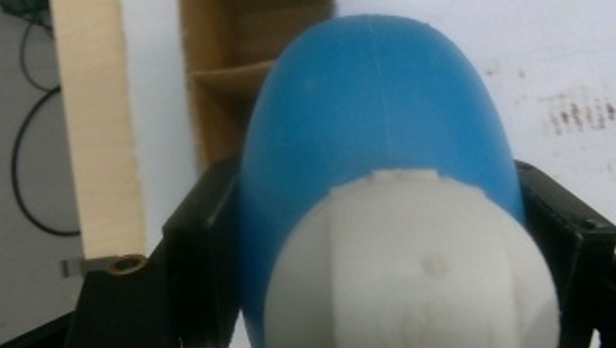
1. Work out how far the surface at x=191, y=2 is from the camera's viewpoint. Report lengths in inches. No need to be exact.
11 inches
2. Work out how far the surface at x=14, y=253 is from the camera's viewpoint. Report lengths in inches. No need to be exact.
49 inches
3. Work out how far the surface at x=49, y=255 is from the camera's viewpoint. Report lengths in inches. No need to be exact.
49 inches
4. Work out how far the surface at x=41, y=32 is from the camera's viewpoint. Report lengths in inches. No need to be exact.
48 inches
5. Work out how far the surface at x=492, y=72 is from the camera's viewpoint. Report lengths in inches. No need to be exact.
16 inches
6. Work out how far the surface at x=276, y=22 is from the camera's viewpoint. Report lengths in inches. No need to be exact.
17 inches
